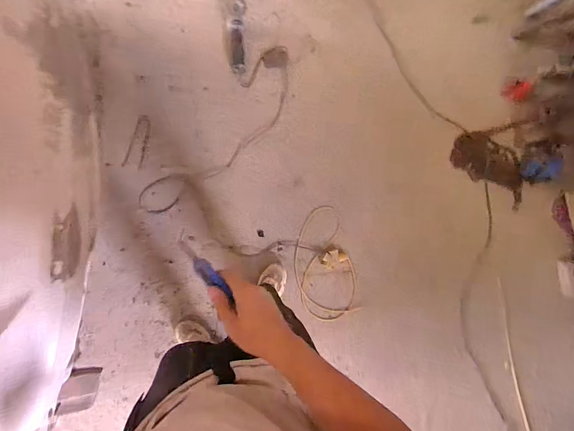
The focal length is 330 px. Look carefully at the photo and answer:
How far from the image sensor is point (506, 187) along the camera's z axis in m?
1.662

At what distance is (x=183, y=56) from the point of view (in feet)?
4.740

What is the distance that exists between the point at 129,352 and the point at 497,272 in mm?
1730

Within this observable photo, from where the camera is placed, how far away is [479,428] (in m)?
1.581

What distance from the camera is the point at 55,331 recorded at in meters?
0.677

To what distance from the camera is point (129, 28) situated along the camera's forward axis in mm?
1400

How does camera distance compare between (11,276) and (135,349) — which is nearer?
(11,276)

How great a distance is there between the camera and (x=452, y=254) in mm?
1798

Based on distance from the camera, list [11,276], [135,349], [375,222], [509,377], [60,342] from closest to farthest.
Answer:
[11,276] < [60,342] < [135,349] < [509,377] < [375,222]

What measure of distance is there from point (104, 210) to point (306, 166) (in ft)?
2.935

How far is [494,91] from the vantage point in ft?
5.749

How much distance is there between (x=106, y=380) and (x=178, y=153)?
976 mm

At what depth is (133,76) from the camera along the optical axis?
4.626 feet

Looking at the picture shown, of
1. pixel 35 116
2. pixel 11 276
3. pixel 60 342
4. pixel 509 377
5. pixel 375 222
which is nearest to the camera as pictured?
pixel 11 276

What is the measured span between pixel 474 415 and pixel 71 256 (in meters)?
1.858

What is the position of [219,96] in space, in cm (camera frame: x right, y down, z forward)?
(-30.2, -53.5, 147.6)

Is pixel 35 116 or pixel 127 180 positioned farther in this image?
pixel 127 180

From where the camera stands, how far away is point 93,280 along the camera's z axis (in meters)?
1.353

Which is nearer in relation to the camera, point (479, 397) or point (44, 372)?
point (44, 372)

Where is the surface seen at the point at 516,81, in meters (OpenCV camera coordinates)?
(1.120, -0.651, 1.607)

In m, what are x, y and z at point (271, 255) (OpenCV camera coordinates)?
(-0.068, 0.173, 1.435)

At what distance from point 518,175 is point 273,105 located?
48.98 inches

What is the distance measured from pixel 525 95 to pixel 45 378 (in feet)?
6.807
